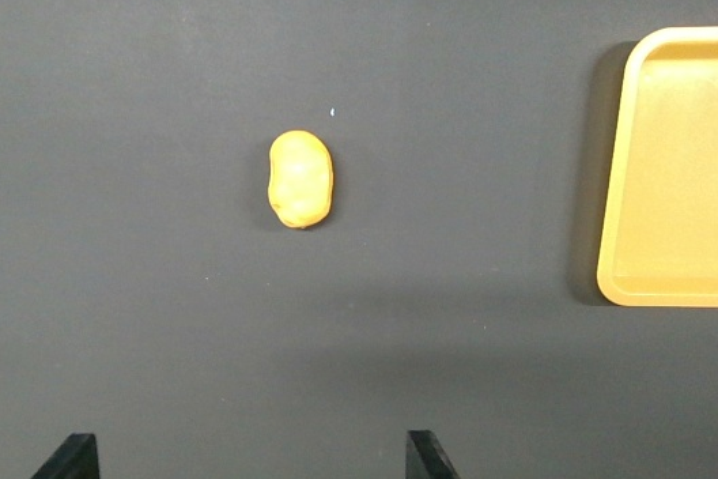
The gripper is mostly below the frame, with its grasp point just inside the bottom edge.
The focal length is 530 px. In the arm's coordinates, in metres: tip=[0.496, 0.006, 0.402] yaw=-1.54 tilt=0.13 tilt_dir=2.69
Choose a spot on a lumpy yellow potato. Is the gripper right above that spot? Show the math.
Lumpy yellow potato: pixel (302, 173)
Where the gripper would land: (300, 247)
Offset right in the picture ~ 0.005 m
Offset up in the picture ~ 0.079 m
Picture right, in the arm's axes = (cos(yaw), sin(yaw)) = (cos(-1.54), sin(-1.54)) = (0.031, -1.000)
Picture up, in the arm's axes = (-sin(yaw), cos(yaw)) = (1.000, 0.031)
Move = offset right * picture right + offset up * picture up = 0.005 * (0.031, -1.000) + 0.079 * (1.000, 0.031) = (0.079, -0.003) m
New position = tip + move = (0.496, 0.006) + (0.079, -0.003) = (0.575, 0.003) m
Distance to move = sqrt(0.079**2 + (-0.003)**2) = 0.079 m
Lined up (within 0.02 m)? 0.079 >= 0.02, so no
